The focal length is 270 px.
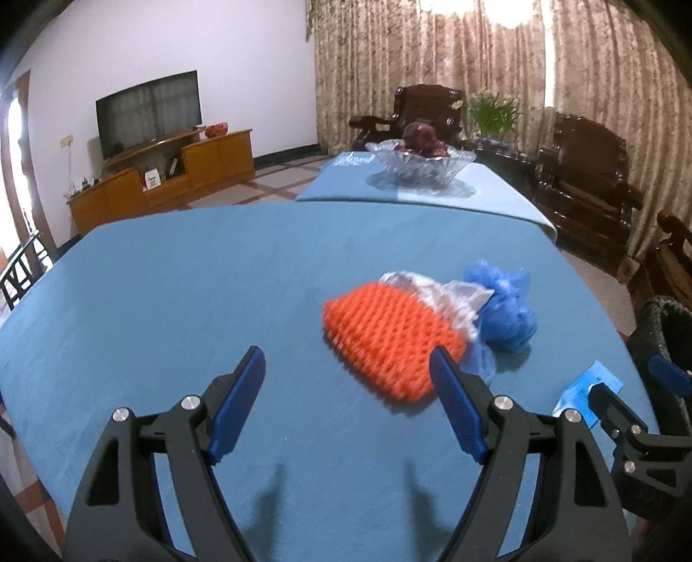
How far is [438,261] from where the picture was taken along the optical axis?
1.075 ft

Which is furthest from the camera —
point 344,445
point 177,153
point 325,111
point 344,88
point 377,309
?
point 325,111

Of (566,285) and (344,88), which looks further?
(344,88)

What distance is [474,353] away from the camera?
0.617 feet

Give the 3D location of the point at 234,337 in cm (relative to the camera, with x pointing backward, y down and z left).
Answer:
(-23.5, 5.2, 10.9)

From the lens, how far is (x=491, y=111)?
57.49 inches

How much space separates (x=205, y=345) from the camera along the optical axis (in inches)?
8.86

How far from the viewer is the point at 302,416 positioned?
0.174 m

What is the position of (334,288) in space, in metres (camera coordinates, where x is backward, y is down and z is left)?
(-0.289, 0.005, 0.014)

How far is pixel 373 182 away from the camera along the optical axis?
24.18 inches

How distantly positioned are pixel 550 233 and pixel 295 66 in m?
3.843

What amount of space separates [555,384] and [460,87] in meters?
2.814

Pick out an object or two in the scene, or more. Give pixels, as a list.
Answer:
- springy orange foam net (392,335)

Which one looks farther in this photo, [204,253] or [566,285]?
[204,253]

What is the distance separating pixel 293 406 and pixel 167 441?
13.8 cm

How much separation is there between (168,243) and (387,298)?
16.52 inches

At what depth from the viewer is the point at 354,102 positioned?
9.450 feet

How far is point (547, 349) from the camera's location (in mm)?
203
